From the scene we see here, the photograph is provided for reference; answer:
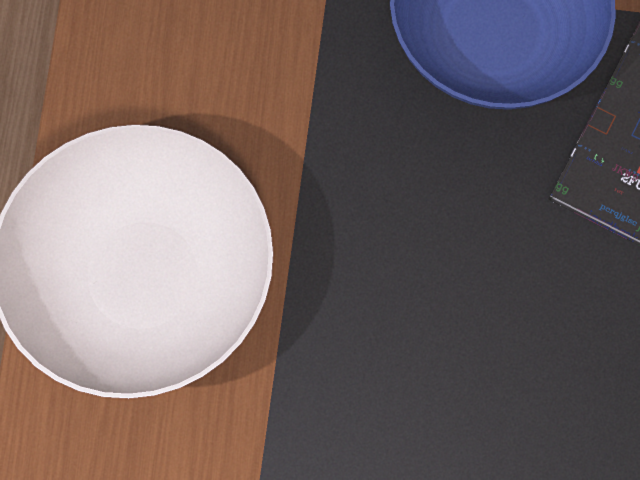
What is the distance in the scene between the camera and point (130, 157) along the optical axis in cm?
77.7

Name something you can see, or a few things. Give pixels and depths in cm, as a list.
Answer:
- bowl [132,261]: 78.4 cm

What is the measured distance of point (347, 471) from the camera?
2.450ft

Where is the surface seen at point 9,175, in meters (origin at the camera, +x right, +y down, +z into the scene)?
(-0.473, -0.098, 1.638)

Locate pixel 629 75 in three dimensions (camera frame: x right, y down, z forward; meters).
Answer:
(0.236, -0.125, 0.819)

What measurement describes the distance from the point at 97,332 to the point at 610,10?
0.443m

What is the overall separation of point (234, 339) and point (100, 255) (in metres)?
0.130

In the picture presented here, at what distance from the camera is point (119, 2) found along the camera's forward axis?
84.5cm

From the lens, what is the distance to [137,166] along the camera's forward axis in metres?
0.782

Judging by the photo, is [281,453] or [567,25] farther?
[567,25]

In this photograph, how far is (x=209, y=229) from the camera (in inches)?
30.91

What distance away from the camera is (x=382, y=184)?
804 millimetres

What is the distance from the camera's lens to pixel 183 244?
788 millimetres

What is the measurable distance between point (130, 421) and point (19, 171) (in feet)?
3.182

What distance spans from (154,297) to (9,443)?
14.2 cm

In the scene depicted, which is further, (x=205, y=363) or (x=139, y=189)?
(x=139, y=189)

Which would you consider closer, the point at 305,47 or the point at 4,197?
the point at 305,47

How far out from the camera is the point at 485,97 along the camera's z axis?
80.5 cm
